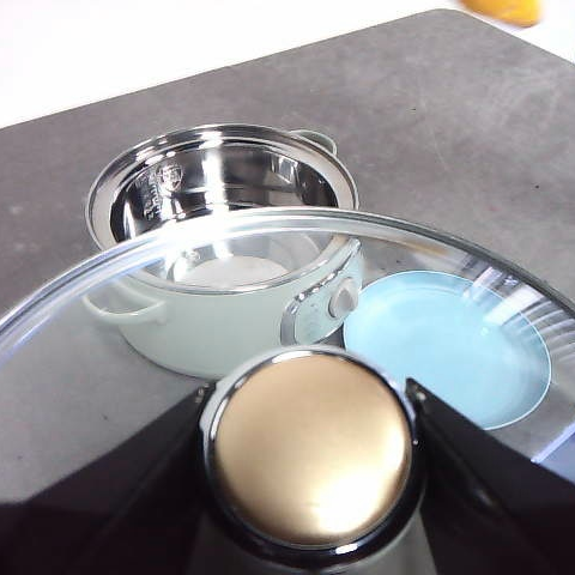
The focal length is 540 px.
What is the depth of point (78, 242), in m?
0.636
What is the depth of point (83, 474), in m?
0.086
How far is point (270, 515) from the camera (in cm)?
9.0
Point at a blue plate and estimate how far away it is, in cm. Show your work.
Pixel: (435, 328)
Edge pixels: (363, 291), (546, 392)
Span in pixels = √((546 − 363)² + (392 − 291)²) = 209 px
True span ≈ 19.0 cm
Distance = focal length × true span ÷ span in pixels = 540 × 19.0 ÷ 209 = 49.1 cm
